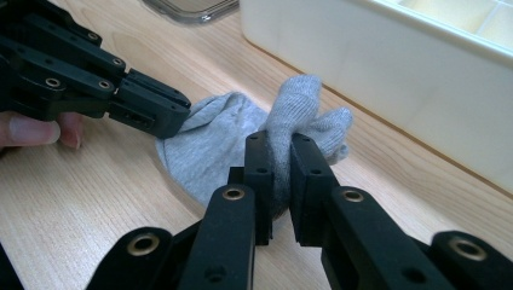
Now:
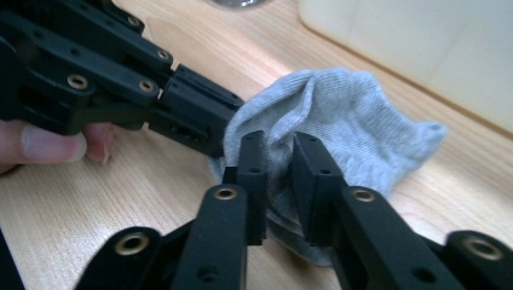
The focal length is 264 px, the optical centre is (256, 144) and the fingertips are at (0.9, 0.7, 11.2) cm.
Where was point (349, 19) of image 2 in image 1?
[276, 37]
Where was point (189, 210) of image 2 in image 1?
[140, 188]
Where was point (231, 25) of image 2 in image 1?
[185, 40]
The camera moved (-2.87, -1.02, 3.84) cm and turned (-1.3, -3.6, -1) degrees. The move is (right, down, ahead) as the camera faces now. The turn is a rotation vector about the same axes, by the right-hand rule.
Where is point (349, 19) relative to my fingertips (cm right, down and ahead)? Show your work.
Match in image 1: (276, 37)
Lens distortion: small
With the camera's turn undone = (276, 37) rotated by (1.3, 3.6, 1) degrees = (295, 30)
Parallax in x = 295 - 349 = -54 px
Pixels from centre = 295 - 256 = 39 px
Depth = (focal length × move right - pixels from centre × move ahead) / parallax = (264 × (-2.87) - 39 × 3.84) / (-54) = (-757.68 - 149.76) / (-54) = -907.44 / (-54) = 16.8 cm
Right of the camera = (x - centre x) × depth / focal length = (349 - 256) × 16.8 / 264 = 5.9 cm
Down from the camera = (y - centre y) × depth / focal length = (19 - 144) × 16.8 / 264 = -8.0 cm
From the fingertips = (right, down, depth) - fingertips = (5.9, -8.0, 16.8) - (0.9, 0.7, 11.2) = (5.0, -8.7, 5.6) cm
Is that point where the fingertips would close? no
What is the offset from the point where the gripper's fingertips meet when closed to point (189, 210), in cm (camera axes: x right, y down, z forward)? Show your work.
Match in image 1: (140, 188)
Lens distortion: small
With the camera's turn undone = (140, 188) rotated by (1.3, 3.6, 1) degrees = (159, 179)
Parallax in y = 179 - 210 = -31 px
Pixels from centre = 179 - 144 = 35 px
Depth = (focal length × move down - pixels from centre × move ahead) / parallax = (264 × (-1.02) - 35 × 3.84) / (-31) = (-269.28 - 134.4) / (-31) = -403.68 / (-31) = 13.0 cm
Right of the camera = (x - centre x) × depth / focal length = (189 - 256) × 13.0 / 264 = -3.3 cm
Down from the camera = (y - centre y) × depth / focal length = (210 - 144) × 13.0 / 264 = 3.2 cm
From the fingertips = (right, down, depth) - fingertips = (-3.3, 3.2, 13.0) - (0.9, 0.7, 11.2) = (-4.2, 2.5, 1.8) cm
Is that point where the fingertips would close? no
